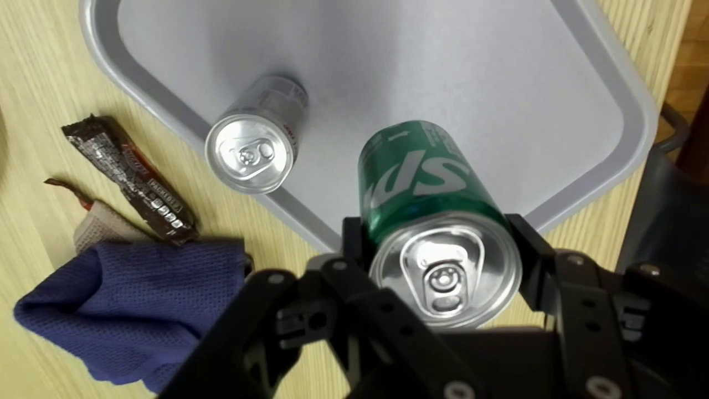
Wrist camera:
In camera coordinates, the bunched blue cloth has a depth of 366 millimetres.
In camera coordinates, the dark wrapped bar has a depth of 343 millimetres.
The overall length of the dark wrapped bar works out to 132 millimetres.
The dark wrapped bar has a width of 33 millimetres.
The distance from the dark wrapped bar at (133, 177) to the bunched blue cloth at (139, 305) is 117 millimetres.
